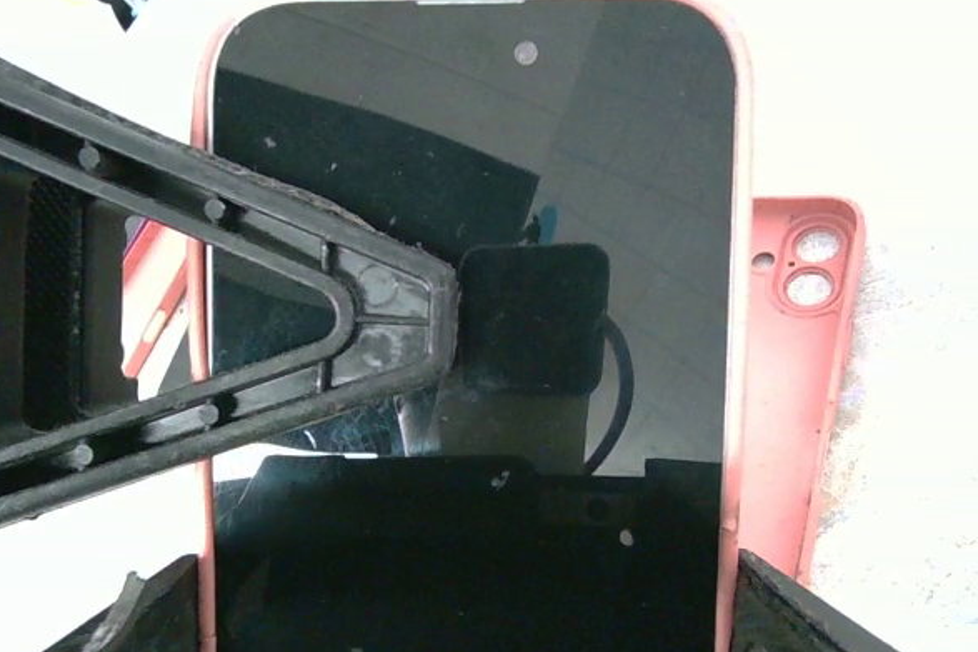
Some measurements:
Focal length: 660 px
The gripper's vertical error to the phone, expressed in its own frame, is 5.7cm up.
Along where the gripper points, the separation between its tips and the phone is 2.0cm.
